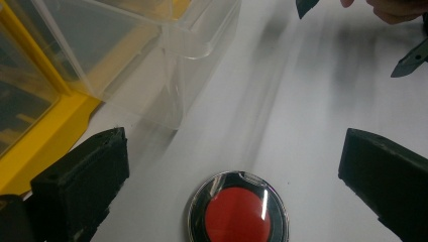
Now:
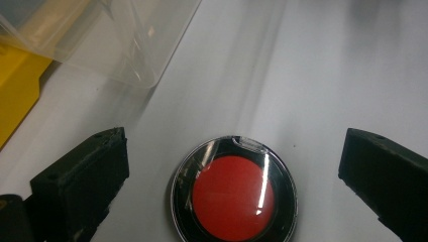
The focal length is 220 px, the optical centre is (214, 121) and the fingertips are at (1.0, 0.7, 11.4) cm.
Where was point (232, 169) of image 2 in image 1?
[237, 198]
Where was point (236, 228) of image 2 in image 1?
out of view
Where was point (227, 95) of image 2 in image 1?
[235, 138]
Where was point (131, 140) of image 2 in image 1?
[157, 170]
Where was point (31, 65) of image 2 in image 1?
[88, 104]
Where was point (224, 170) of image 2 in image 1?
[230, 199]
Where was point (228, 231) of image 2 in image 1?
out of view
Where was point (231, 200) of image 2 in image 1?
[235, 223]
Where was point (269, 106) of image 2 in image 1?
[268, 149]
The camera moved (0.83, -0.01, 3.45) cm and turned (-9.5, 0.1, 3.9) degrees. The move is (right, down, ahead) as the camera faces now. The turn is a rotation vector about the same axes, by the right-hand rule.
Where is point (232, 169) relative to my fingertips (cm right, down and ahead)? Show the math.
Match in image 1: (237, 198)
Lens distortion: small, but the point shifts too little to triangulate reliably
Depth ≈ 11.5 cm
Right of the camera = (x − centre x) × depth ÷ focal length = (232 − 214) × 11.5 ÷ 220 = 0.9 cm
Down from the camera = (y − centre y) × depth ÷ focal length = (169 − 121) × 11.5 ÷ 220 = 2.5 cm
Offset = (right, down, depth) − fingertips = (0.9, 2.5, 11.5) − (1.0, 0.7, 11.4) = (-0.1, 1.8, 0.1) cm
Is that point where the fingertips would close? maybe
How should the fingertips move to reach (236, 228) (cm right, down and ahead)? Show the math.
Match in image 1: out of view, so can't triangulate
Depth ≈ 10.4 cm
Right of the camera = (x − centre x) × depth ÷ focal length = (236 − 214) × 10.4 ÷ 220 = 1.0 cm
Down from the camera = (y − centre y) × depth ÷ focal length = (228 − 121) × 10.4 ÷ 220 = 5.1 cm
Offset = (right, down, depth) − fingertips = (1.0, 5.1, 10.4) − (1.0, 0.7, 11.4) = (0.0, 4.4, -1.0) cm
Is that point where the fingertips would close? no
